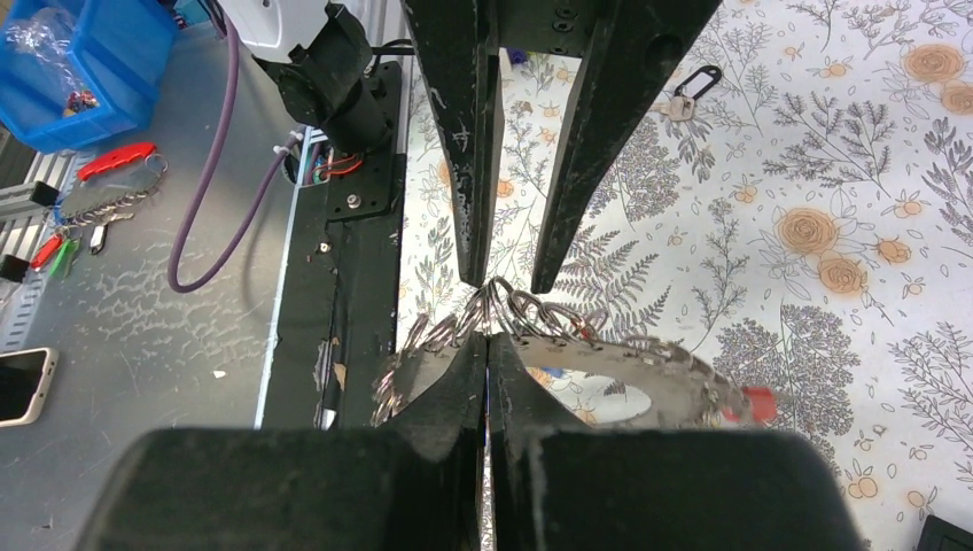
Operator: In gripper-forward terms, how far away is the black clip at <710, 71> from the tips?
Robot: 35.4 cm
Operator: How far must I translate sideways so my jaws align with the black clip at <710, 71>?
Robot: right 20.1 cm
